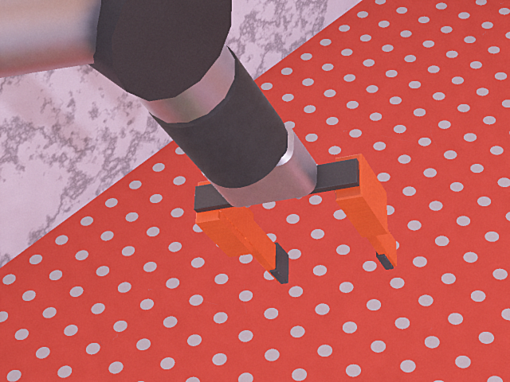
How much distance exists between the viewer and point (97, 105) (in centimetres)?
115.6

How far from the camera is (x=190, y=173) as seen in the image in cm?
122.5

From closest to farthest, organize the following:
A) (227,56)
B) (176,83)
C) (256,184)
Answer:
1. (176,83)
2. (227,56)
3. (256,184)

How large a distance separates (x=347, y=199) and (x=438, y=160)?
555mm

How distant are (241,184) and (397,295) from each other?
48.1 cm

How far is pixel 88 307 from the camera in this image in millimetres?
1103

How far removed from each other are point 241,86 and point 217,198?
13.0cm

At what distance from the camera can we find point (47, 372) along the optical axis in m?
1.050

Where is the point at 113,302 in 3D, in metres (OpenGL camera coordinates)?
(-0.144, -0.114, -1.103)

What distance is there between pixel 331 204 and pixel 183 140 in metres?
0.596

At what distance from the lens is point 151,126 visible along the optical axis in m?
1.233

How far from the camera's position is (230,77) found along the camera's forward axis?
561 mm

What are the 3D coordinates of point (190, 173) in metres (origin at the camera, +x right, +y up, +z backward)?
(-0.074, 0.020, -1.226)

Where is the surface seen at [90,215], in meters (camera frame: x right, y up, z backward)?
(-0.182, -0.027, -1.198)

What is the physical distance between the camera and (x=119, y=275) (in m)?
1.128

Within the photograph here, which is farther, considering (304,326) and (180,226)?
(180,226)

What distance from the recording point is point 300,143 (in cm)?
64.1

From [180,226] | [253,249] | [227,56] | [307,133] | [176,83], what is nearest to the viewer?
[176,83]

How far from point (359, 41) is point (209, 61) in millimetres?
859

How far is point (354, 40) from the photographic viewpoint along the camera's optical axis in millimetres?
1362

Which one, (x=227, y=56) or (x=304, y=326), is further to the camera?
(x=304, y=326)

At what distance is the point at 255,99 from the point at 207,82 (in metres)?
0.047

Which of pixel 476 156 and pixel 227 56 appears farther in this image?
pixel 476 156
